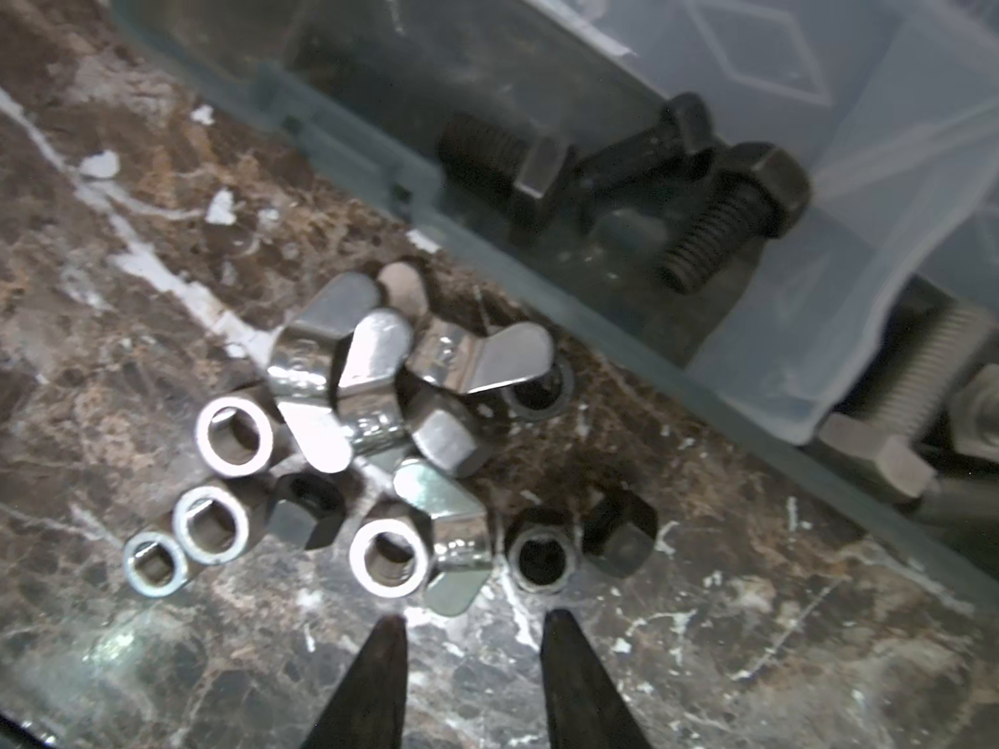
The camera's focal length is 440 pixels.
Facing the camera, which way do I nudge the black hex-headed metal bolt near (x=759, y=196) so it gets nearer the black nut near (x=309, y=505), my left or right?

Right

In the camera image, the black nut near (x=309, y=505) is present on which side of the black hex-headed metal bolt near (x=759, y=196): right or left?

Left

